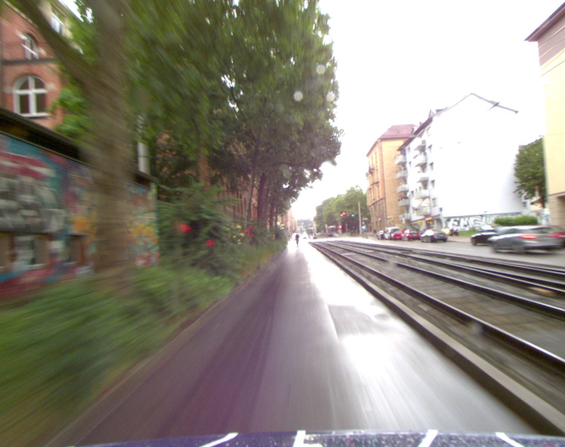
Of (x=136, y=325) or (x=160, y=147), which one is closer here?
(x=136, y=325)

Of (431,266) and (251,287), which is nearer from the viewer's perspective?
(251,287)

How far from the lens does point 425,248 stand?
25.0 meters

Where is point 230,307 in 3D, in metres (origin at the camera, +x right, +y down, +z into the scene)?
(-1.19, 1.99, 9.14)

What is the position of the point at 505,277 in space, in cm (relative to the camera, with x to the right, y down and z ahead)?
(628, 153, 1051)

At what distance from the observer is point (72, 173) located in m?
11.8

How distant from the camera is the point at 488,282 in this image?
10434 mm

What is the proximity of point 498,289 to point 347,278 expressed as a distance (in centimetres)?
489

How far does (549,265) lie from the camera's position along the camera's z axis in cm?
1240

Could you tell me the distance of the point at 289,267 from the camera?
755 inches

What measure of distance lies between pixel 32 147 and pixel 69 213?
254 centimetres

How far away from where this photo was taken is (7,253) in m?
9.10

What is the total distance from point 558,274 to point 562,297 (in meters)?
3.16

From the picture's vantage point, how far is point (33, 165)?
401 inches

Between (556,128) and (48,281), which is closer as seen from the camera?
(48,281)

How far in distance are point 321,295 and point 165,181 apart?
1614cm

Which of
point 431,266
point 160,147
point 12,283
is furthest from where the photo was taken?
point 160,147

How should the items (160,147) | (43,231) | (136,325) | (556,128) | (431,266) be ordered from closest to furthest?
(136,325)
(43,231)
(431,266)
(160,147)
(556,128)

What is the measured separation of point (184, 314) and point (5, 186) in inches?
223

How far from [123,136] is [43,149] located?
8.93 meters

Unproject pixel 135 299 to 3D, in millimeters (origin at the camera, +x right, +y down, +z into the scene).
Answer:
(-2265, 1200, 6153)

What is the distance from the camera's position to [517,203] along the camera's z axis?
54407 millimetres

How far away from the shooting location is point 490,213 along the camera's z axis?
54735mm
